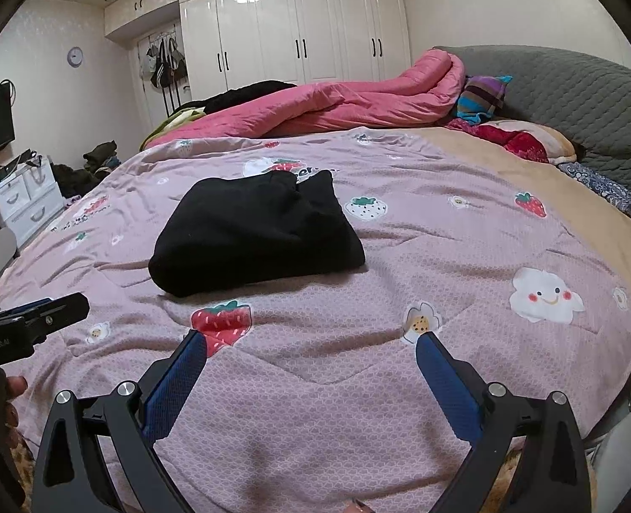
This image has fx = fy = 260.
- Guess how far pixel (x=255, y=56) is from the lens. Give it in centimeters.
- 199.5 centimeters.
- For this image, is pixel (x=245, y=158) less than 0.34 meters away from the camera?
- No.
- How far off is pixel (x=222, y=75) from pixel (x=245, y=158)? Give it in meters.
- 2.254 meters.
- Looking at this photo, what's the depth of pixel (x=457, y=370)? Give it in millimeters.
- 74 millimeters.
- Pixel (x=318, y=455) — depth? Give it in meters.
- 0.110 meters.
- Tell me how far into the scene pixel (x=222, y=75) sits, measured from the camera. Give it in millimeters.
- 2065 millimeters.
